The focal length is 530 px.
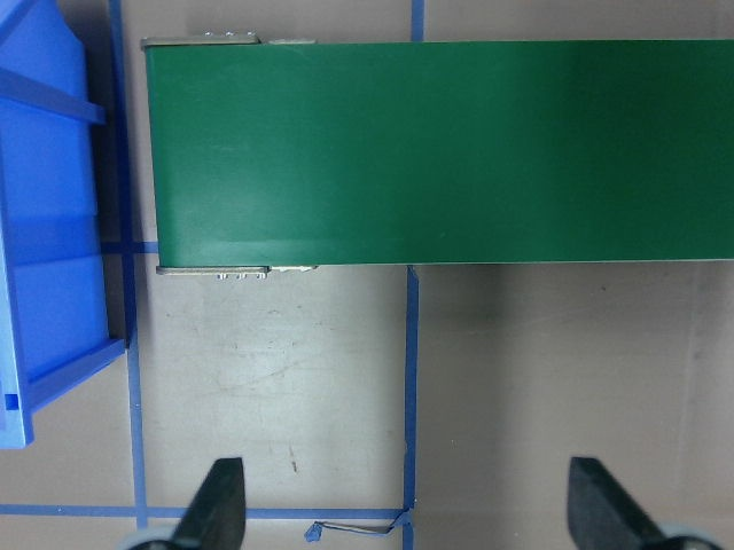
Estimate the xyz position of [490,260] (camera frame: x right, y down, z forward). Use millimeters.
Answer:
(85, -12, 375)

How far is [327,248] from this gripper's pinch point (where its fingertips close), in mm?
232

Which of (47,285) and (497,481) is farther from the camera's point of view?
(497,481)

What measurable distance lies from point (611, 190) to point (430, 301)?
163 mm

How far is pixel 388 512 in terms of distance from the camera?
1.559 ft

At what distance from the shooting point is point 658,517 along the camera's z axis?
0.477 metres

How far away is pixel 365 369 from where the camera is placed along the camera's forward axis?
0.459m

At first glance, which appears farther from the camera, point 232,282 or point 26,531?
point 26,531

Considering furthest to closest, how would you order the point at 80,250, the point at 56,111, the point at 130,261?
the point at 130,261 → the point at 80,250 → the point at 56,111

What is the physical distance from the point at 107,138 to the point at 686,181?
0.442m

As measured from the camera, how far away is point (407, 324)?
0.454m

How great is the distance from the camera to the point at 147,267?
0.447m

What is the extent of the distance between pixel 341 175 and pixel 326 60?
78 millimetres

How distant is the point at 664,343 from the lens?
45.5 centimetres

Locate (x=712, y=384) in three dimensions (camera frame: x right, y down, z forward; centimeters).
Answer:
(29.7, 9.3, 46.0)

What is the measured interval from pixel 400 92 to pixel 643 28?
217 millimetres

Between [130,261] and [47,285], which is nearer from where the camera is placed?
[47,285]

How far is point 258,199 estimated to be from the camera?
0.372m

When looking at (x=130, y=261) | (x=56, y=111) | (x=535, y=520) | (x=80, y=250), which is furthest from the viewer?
(x=535, y=520)

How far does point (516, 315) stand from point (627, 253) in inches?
4.24

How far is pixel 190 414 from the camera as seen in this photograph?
0.465 m

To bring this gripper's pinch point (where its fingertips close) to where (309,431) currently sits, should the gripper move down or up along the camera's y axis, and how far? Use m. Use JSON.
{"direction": "down", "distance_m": 0.078}

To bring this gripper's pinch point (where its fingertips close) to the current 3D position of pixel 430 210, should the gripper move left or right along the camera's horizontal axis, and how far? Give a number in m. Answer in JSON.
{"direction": "right", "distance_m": 0.030}

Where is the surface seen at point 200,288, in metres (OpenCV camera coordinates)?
(-0.144, 0.009, 0.450)

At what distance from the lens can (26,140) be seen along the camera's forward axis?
0.339 meters

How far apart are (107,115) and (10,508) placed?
0.360 meters

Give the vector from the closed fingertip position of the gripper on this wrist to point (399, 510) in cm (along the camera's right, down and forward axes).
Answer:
(1.4, 15.1, 31.5)
